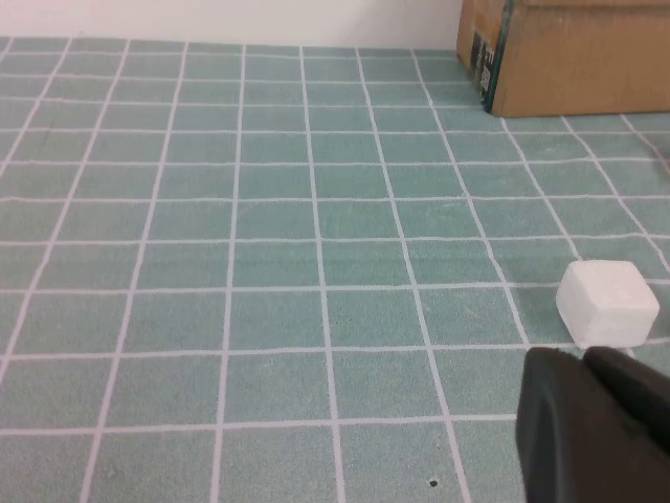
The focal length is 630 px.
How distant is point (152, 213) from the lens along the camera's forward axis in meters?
0.390

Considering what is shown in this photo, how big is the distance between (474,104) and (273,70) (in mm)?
171

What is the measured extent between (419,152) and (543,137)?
9.8cm

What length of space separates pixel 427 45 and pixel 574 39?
0.162m

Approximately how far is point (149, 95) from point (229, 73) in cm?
7.2

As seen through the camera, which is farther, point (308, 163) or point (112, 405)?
point (308, 163)

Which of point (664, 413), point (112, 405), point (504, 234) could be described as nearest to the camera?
point (664, 413)

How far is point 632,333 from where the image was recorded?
0.315 meters

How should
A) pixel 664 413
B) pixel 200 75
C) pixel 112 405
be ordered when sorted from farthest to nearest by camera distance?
pixel 200 75 > pixel 112 405 > pixel 664 413

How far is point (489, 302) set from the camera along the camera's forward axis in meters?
0.343

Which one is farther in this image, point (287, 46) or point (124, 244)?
point (287, 46)

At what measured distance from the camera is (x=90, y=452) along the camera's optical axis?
0.879 ft

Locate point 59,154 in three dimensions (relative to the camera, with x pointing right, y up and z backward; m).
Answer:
(-0.184, 0.075, -0.433)

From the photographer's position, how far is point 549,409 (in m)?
0.096

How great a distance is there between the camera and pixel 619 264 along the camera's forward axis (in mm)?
324

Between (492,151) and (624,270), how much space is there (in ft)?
0.540

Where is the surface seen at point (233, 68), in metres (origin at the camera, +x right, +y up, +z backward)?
(-0.083, 0.168, -0.543)

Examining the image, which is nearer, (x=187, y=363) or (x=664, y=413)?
(x=664, y=413)

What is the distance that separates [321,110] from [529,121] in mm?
160

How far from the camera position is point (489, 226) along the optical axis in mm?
392

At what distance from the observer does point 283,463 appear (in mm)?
267

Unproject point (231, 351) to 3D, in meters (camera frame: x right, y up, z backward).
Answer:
(-0.049, -0.042, -0.311)

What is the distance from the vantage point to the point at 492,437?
0.281 m
